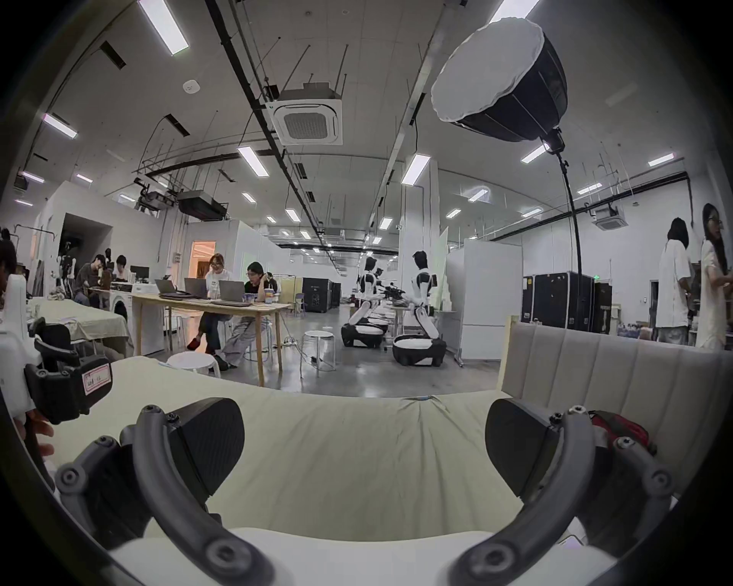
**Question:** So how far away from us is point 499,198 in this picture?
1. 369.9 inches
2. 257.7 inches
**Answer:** 2

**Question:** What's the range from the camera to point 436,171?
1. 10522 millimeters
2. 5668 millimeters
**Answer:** 2

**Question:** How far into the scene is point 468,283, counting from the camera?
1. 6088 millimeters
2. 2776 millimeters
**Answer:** 2

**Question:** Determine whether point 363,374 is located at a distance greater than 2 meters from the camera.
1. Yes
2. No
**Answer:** 1

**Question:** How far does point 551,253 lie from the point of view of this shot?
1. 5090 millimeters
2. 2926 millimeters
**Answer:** 1

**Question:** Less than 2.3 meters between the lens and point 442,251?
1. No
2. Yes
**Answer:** 1

